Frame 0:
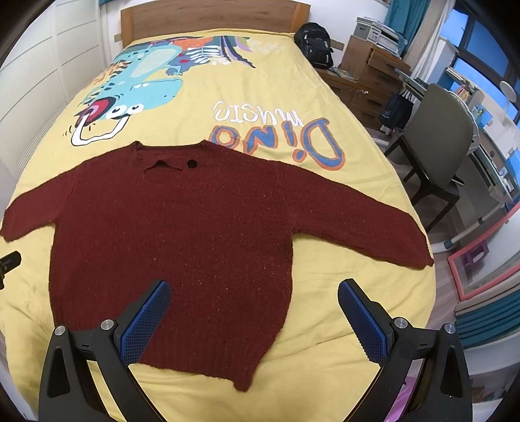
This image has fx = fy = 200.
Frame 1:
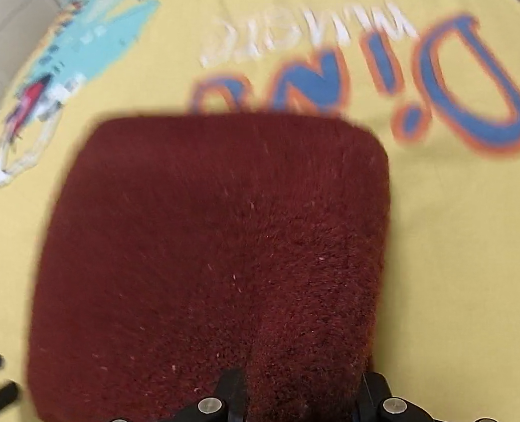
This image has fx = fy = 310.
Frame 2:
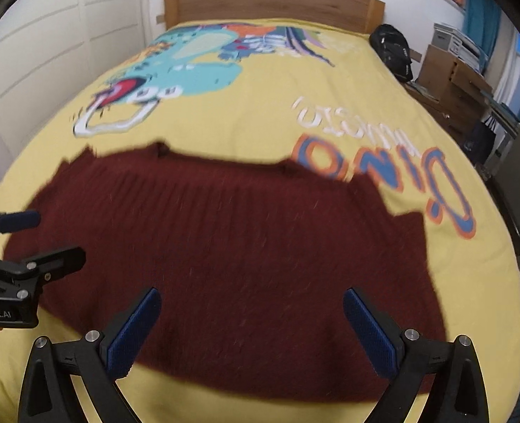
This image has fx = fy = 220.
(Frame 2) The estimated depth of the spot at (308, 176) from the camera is 24.4 centimetres.
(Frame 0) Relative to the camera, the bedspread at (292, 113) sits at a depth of 58.2 centimetres.
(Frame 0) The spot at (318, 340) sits 27.7 centimetres from the camera.
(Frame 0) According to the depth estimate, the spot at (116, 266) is 28.1 centimetres from the camera.
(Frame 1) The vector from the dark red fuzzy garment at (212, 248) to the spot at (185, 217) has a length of 2.8 centimetres.
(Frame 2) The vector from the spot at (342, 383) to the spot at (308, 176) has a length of 21.1 centimetres.
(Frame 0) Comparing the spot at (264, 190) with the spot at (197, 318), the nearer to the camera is the spot at (197, 318).
